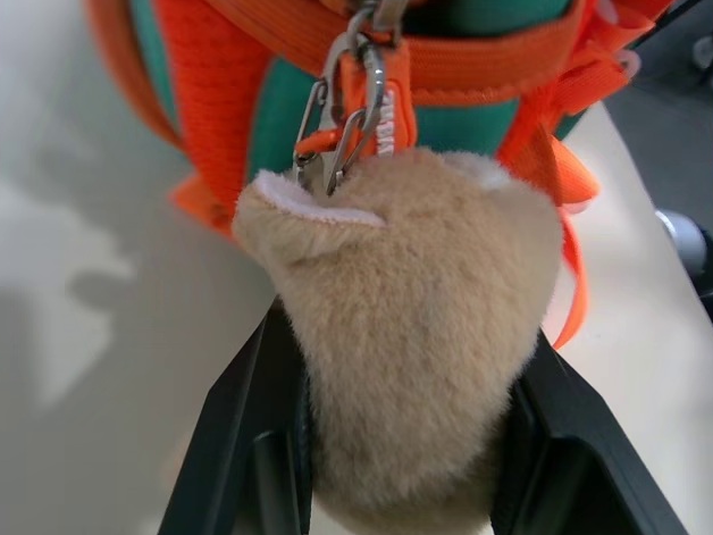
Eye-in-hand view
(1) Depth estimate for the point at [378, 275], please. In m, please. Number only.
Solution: 0.060
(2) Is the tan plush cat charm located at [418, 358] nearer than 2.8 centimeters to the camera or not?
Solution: no
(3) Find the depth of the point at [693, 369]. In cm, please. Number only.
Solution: 16.9
